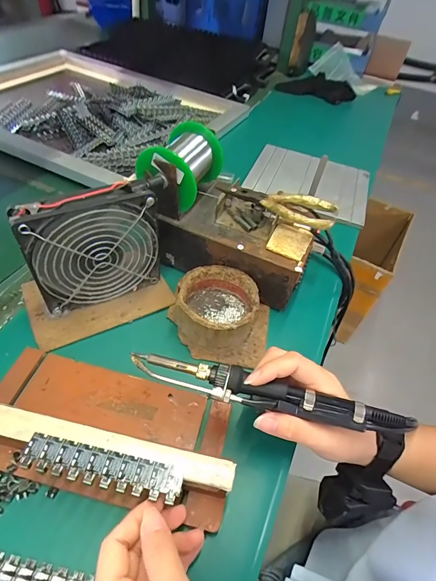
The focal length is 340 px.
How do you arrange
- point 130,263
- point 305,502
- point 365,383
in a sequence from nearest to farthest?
point 130,263, point 305,502, point 365,383

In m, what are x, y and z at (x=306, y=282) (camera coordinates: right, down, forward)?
(0.112, -0.010, 0.434)

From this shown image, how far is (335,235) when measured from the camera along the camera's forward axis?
20.71 inches

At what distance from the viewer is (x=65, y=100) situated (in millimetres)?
683

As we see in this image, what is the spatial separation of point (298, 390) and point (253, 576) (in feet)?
0.451

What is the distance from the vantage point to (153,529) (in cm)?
20.6

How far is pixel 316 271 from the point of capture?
453 millimetres

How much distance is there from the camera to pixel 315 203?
370 millimetres

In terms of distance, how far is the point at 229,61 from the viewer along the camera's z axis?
874 millimetres

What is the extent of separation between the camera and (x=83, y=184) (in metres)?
0.520

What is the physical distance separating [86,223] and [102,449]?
18.1 cm

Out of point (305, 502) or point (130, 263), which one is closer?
point (130, 263)

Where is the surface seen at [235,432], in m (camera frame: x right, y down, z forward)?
(0.015, 0.125, 0.298)

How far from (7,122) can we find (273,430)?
681 mm

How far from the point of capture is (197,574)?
0.225 meters

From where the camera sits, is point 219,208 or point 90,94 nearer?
point 219,208

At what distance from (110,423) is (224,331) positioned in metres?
0.126

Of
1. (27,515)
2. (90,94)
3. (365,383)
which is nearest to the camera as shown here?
(27,515)

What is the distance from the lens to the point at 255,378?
25.6 centimetres

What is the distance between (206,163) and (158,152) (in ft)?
0.254

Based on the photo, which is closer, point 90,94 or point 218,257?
point 218,257

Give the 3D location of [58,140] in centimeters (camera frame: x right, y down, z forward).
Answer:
(-27.2, -25.6, 59.0)

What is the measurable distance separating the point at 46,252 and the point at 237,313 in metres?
0.194
